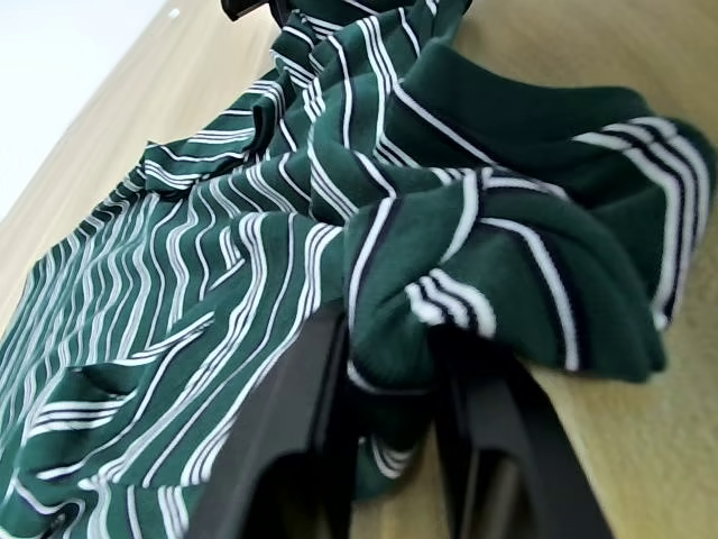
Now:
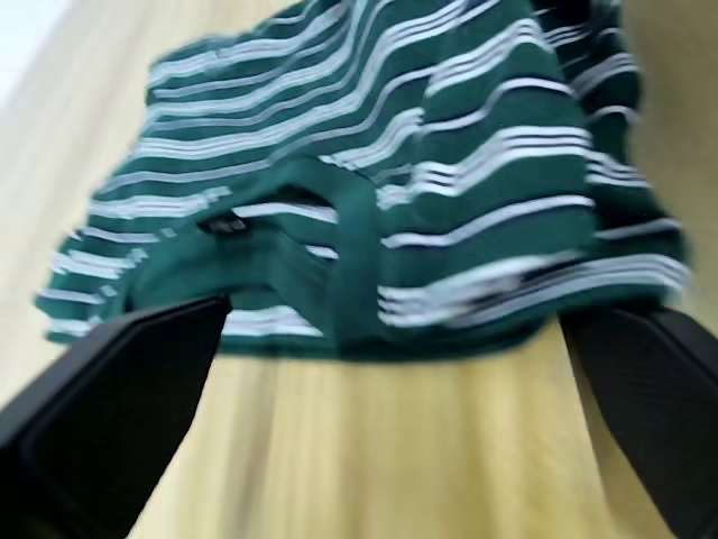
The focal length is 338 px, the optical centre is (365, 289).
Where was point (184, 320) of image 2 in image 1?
on the gripper
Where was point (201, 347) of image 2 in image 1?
on the gripper
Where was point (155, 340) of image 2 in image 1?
on the gripper
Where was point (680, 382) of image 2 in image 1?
on the gripper
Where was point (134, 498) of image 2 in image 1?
on the gripper
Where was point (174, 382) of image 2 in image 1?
on the gripper
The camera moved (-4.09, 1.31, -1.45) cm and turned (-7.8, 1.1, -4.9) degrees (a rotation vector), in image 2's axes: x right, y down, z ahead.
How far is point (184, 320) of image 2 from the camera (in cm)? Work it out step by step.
In image 1: it moves with the camera, so can't triangulate
Depth by eye ~ 7.4 cm
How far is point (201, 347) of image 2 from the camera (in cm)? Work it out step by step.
In image 1: it moves with the camera, so can't triangulate
Depth by eye ~ 8.1 cm
